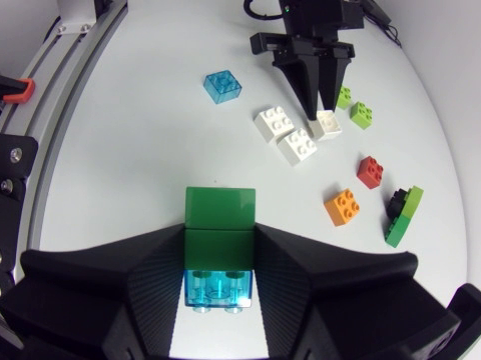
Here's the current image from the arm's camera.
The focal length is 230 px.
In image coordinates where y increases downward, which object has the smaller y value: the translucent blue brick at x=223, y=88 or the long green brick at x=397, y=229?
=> the translucent blue brick
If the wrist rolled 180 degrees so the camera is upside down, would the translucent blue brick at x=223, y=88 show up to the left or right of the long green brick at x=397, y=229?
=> right
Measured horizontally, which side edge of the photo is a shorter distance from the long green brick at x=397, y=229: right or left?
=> right
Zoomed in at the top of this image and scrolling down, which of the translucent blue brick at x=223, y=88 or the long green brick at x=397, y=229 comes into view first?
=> the translucent blue brick
